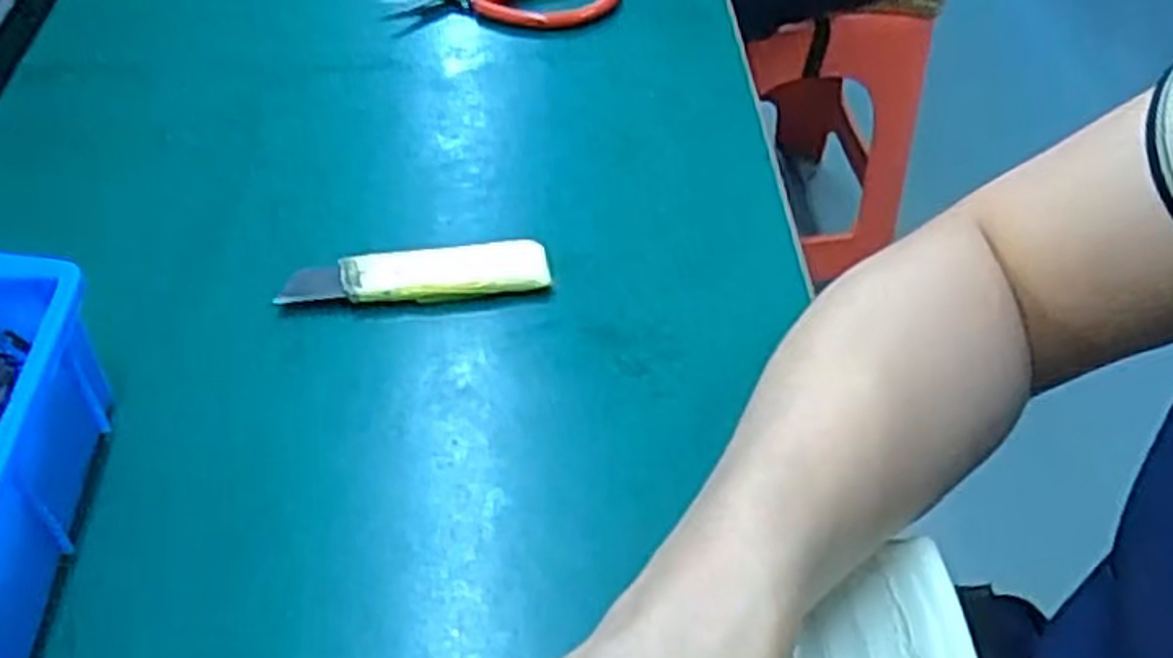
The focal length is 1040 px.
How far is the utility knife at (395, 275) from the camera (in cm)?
42.1
